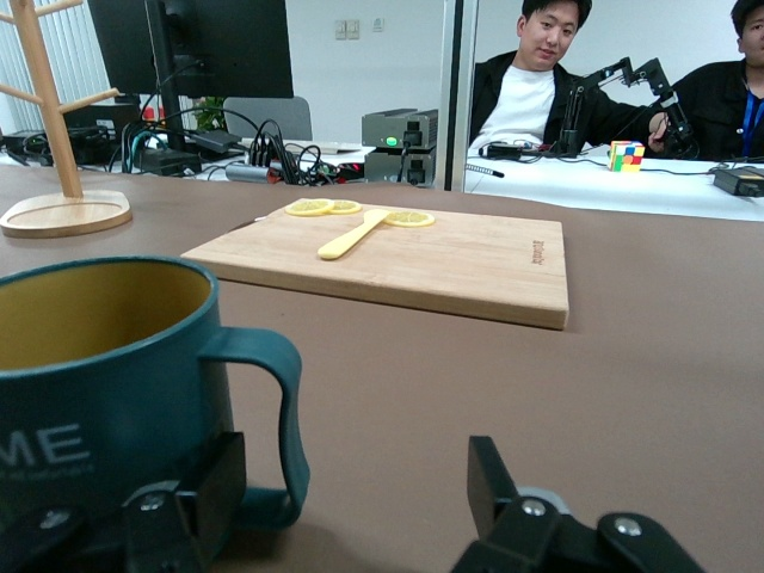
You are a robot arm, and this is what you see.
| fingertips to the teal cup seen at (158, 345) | 8 cm. |
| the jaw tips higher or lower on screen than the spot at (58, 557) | Higher. |
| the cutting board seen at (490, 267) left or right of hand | Right. |
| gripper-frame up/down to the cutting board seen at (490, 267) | 6 cm up. |
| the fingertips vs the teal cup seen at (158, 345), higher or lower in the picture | Lower. |
